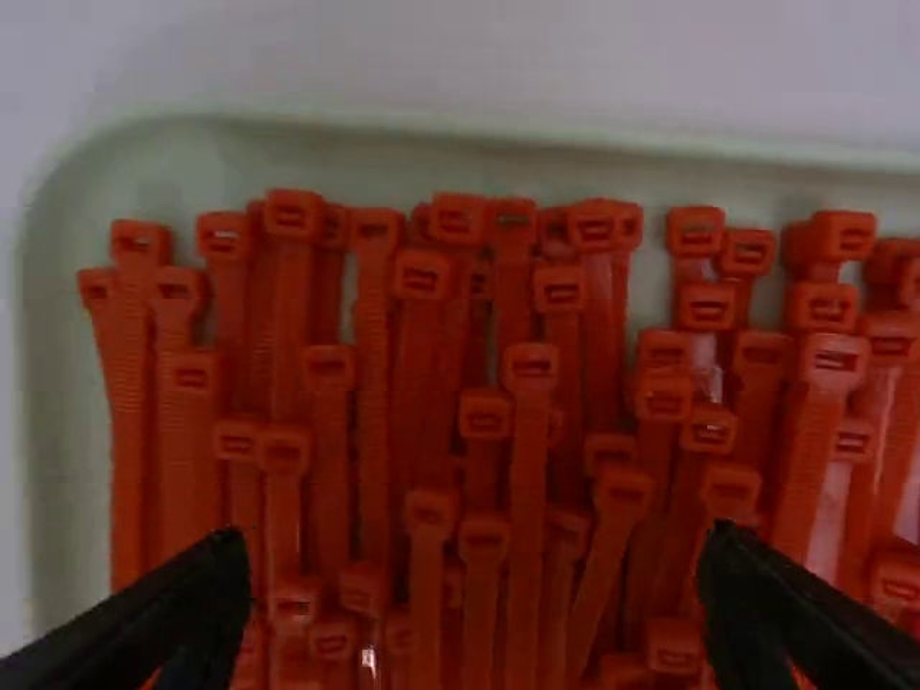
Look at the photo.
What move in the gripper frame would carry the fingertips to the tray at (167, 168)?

Left 0.058 metres; up 0.057 metres; forward 0.039 metres

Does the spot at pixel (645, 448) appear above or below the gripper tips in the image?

Above

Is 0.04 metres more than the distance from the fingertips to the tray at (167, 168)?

Nope

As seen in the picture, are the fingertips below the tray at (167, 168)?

Yep

